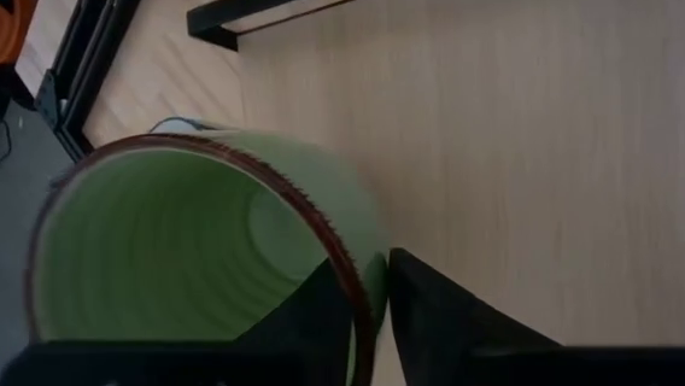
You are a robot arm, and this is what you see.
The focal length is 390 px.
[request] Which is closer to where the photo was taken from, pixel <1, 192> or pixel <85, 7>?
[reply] Pixel <85, 7> is closer to the camera.
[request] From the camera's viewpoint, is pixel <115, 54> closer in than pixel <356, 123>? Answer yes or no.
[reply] no
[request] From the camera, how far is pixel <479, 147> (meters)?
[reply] About 0.157 m from the camera.
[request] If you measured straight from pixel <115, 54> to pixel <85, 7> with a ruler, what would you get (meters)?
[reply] Best guess: 0.065 m.
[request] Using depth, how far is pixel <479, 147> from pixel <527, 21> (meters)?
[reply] Close to 0.049 m.
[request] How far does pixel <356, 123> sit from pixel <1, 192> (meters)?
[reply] About 3.064 m.
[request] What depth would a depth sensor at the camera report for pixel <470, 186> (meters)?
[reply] Somewhere near 0.160 m.
